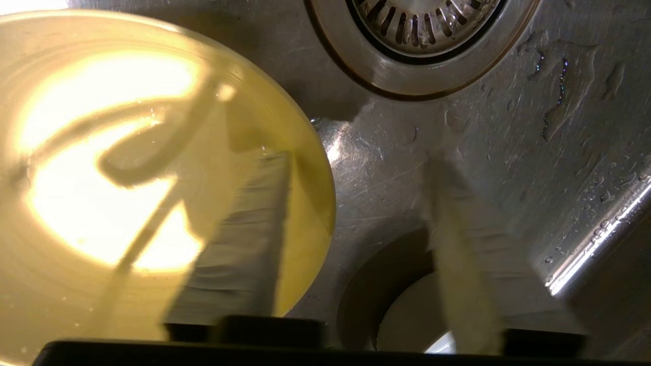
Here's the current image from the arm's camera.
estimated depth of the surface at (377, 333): 22.7 centimeters
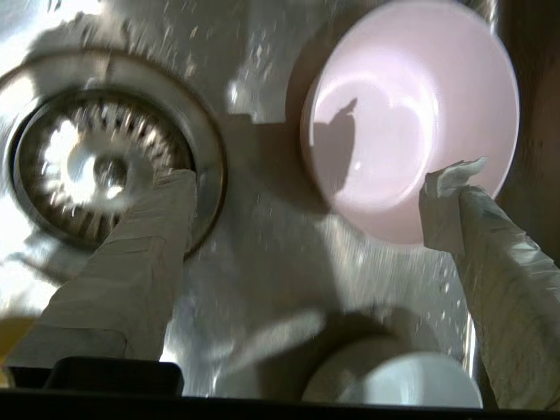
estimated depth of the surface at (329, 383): 23.7 centimeters
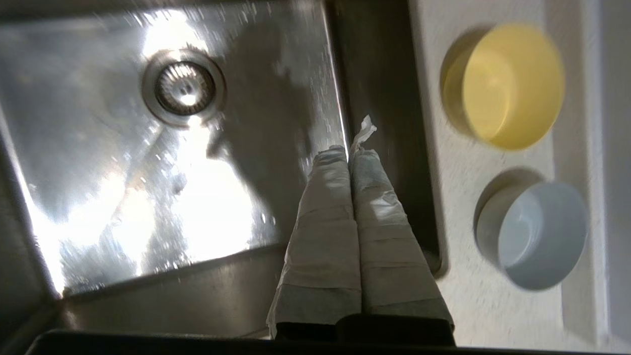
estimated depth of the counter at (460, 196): 35.9 centimeters
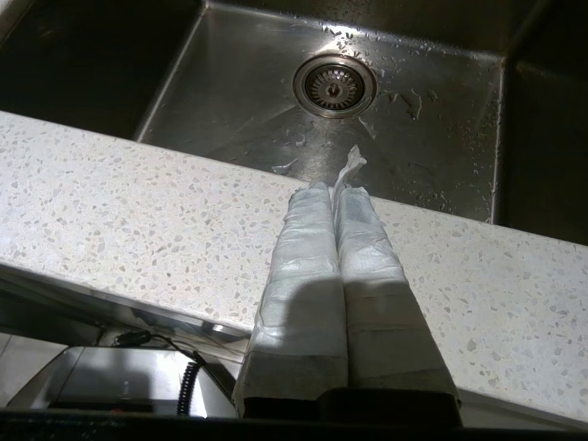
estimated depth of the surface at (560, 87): 41.9 centimeters
